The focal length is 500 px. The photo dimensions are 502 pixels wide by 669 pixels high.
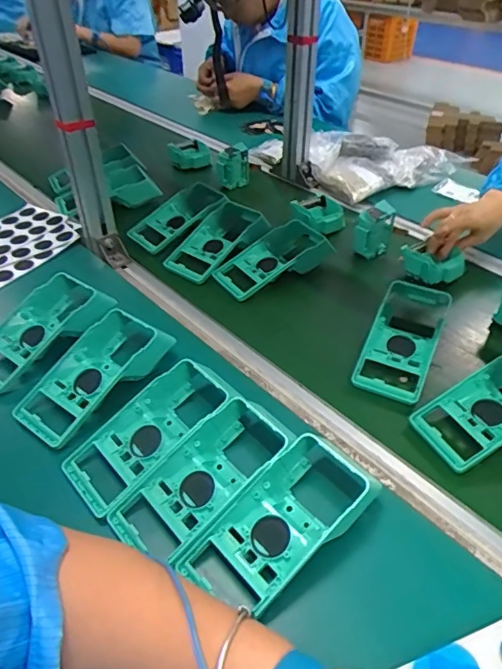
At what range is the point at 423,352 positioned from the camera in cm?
62.3

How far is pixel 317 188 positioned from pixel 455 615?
2.699ft

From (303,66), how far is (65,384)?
69.7 centimetres

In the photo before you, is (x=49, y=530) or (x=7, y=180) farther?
(x=7, y=180)

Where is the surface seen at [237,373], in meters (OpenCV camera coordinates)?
(-0.017, 0.048, 0.618)

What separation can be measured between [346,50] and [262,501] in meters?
1.232

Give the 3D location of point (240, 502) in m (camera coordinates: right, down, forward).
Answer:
(-0.009, 0.153, 0.457)

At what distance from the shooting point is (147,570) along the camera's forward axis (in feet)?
1.040

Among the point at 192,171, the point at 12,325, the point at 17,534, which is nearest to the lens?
the point at 17,534

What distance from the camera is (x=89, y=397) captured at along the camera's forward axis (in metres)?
0.576

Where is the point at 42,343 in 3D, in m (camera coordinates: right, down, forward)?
(-0.267, 0.012, 0.641)

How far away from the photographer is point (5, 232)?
35.60 inches

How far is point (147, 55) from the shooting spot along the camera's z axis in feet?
7.738

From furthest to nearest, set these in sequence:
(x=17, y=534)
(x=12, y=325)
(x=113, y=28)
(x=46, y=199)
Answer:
(x=113, y=28), (x=46, y=199), (x=12, y=325), (x=17, y=534)

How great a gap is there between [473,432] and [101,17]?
2.254m

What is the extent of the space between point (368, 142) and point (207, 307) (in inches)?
20.85

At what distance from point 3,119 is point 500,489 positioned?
1556mm

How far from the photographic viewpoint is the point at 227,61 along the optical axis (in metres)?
1.399

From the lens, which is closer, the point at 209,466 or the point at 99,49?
the point at 209,466

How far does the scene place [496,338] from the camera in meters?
0.668

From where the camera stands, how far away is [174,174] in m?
1.138

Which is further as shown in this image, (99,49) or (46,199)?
(99,49)

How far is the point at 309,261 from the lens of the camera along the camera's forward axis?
2.547 feet
